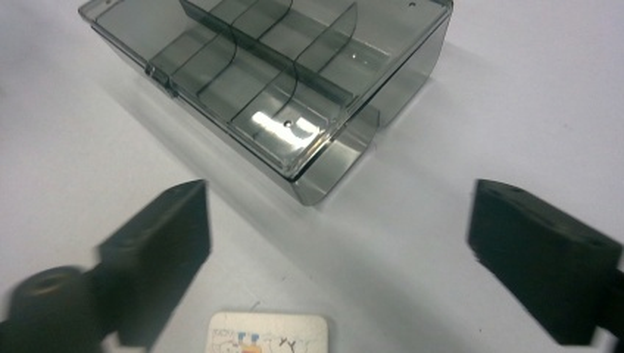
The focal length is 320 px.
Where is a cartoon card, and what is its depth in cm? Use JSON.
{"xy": [243, 333], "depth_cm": 15.1}
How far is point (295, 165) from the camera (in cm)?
13.6
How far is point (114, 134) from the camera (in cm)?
22.2
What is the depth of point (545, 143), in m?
0.171
